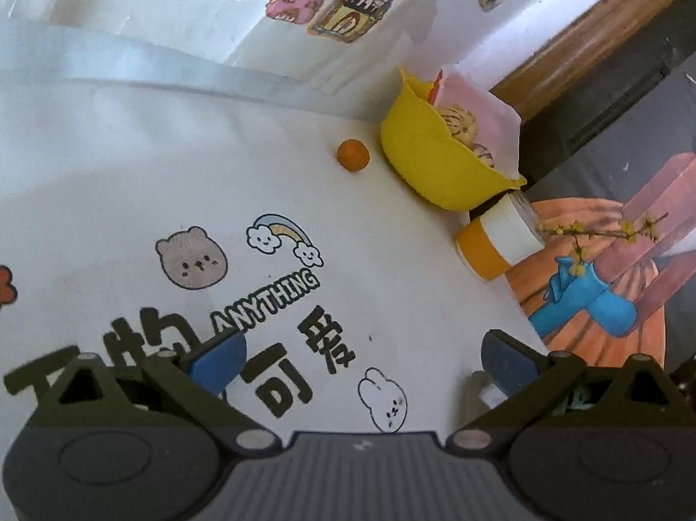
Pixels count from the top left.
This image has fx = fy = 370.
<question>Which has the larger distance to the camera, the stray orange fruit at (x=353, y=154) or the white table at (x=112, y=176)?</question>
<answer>stray orange fruit</answer>
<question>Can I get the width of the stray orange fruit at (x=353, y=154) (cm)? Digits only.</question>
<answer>3.3</answer>
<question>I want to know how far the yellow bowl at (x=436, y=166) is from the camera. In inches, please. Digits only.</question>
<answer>15.7</answer>
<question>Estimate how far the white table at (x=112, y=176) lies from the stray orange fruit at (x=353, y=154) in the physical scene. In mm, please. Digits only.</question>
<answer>235</answer>
